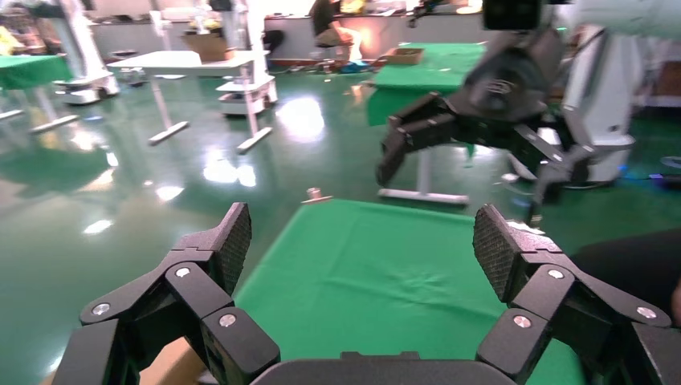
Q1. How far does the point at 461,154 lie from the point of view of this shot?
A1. Roughly 2.74 meters from the viewpoint.

